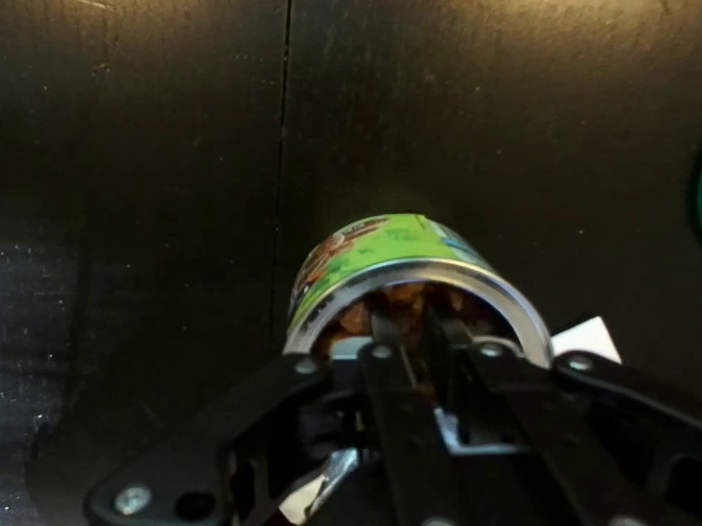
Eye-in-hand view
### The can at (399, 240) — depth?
Its depth is about 17.6cm.

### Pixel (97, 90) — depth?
Its depth is about 19.2cm.

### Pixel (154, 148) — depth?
Its depth is about 20.0cm.

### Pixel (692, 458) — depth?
Its depth is about 10.4cm.

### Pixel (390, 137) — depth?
Its depth is about 20.2cm.

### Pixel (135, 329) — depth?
Its depth is about 22.3cm.

